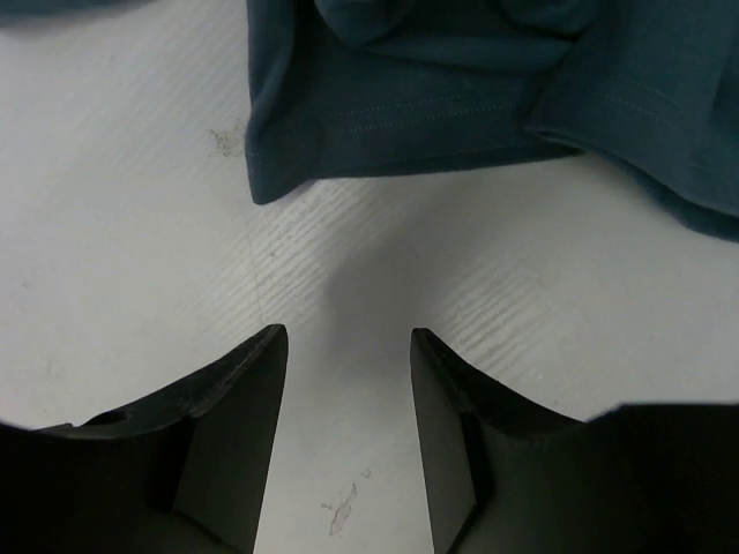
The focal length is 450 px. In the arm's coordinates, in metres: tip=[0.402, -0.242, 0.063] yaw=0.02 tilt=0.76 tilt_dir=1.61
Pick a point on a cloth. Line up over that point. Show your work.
Cloth: at (371, 87)
Where the gripper would land: (353, 315)
Offset right in the picture ≈ 0.008 m
Offset up in the picture ≈ 0.086 m
Picture right, in the arm's axes = (cos(yaw), sin(yaw)) = (cos(0.02), sin(0.02)) = (1.000, 0.020)
Picture up, in the arm's axes = (-sin(yaw), cos(yaw)) = (-0.020, 1.000)
Move = offset right * picture right + offset up * picture up = 0.008 * (1.000, 0.020) + 0.086 * (-0.020, 1.000) = (0.006, 0.086) m
Target = tip + move = (0.402, -0.242) + (0.006, 0.086) = (0.408, -0.156) m
Distance to move = sqrt(0.006^2 + 0.086^2) = 0.086 m
Lined up before the move (within 0.02 m)? 0.086 >= 0.02, so no
